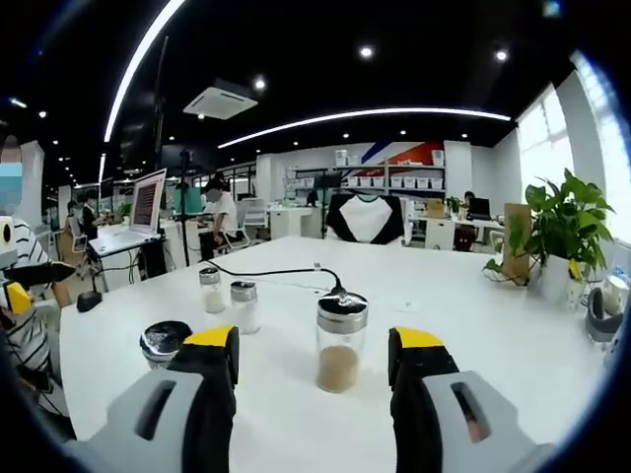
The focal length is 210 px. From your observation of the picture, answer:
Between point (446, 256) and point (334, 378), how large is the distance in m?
0.775

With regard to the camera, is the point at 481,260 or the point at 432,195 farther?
the point at 432,195

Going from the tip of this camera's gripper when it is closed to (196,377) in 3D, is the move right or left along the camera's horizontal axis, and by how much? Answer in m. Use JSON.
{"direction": "left", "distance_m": 0.051}

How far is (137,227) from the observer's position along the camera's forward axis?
0.632 m

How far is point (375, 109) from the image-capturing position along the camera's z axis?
2912 millimetres

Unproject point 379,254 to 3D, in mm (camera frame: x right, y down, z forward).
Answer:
(265, 77, 814)

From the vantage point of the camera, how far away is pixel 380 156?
483.3 centimetres

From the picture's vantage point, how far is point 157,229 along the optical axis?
57.5 centimetres

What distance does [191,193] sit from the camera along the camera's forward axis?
1.675m

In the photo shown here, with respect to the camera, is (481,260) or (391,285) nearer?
(391,285)

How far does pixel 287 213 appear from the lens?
11.040ft

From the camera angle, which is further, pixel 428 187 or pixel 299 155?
pixel 299 155

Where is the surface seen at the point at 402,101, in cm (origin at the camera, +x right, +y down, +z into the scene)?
(165.6, -249.5, 302.4)

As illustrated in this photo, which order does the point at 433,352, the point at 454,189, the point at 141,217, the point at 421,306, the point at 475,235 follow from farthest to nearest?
the point at 454,189
the point at 475,235
the point at 141,217
the point at 421,306
the point at 433,352

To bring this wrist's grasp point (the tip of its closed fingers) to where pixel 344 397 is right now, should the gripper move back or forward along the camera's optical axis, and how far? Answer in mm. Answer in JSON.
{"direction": "forward", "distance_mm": 63}

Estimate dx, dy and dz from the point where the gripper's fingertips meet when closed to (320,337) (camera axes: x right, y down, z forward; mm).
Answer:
(-4, 51, 72)

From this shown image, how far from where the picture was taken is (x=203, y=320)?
0.341m

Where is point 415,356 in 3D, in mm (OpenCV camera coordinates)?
(44, 52, 71)

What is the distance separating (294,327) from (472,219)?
2.890 meters

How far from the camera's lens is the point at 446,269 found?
0.605m

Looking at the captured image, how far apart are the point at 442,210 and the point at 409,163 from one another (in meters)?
2.507

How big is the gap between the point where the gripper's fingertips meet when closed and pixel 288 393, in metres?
0.159

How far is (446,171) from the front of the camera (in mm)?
3839

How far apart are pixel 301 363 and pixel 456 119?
4987 millimetres

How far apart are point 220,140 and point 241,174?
1.543 meters

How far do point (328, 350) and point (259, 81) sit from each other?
9.854 ft

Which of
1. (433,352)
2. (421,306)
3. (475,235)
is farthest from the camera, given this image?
(475,235)
